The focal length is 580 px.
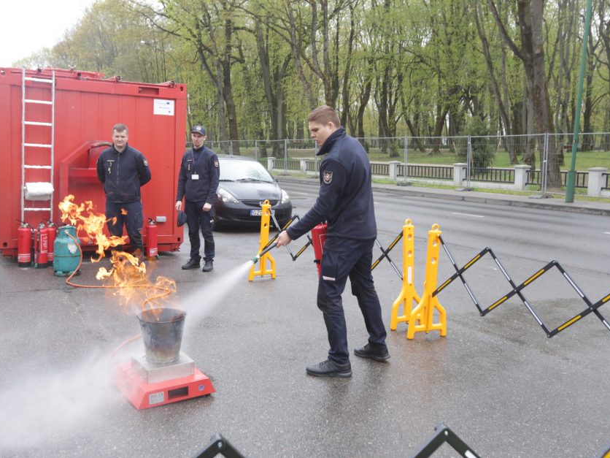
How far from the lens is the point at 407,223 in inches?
221

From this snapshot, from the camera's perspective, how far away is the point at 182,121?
31.3 ft

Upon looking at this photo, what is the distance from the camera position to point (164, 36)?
145 feet

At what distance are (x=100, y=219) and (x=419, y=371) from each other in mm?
5628

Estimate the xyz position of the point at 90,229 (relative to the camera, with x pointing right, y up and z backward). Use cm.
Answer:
(-319, 0, -853)

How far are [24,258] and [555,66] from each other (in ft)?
151

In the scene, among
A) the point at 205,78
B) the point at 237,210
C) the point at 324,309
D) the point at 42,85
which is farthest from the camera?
the point at 205,78

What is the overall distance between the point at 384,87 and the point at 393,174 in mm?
18509

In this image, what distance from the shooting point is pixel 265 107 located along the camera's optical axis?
55793 mm

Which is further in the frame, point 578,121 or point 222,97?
point 222,97

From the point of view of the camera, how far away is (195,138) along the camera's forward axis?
848 centimetres

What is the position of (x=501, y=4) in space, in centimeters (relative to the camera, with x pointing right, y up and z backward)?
(1208, 1376, -3569)

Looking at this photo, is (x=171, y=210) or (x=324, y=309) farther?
(x=171, y=210)

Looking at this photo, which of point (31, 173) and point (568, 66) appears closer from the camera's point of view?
point (31, 173)

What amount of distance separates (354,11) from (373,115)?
109 ft

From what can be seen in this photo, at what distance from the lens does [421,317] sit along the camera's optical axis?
5.80 meters

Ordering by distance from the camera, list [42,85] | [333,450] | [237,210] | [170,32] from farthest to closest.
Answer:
[170,32] > [237,210] > [42,85] > [333,450]

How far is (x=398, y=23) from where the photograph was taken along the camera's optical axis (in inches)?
1596

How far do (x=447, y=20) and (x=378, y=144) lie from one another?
14855 mm

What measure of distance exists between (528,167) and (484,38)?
11040mm

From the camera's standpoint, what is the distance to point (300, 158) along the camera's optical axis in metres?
35.2

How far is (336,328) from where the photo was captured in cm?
458

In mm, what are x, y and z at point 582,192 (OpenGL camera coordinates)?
(10211, 1341, -21407)
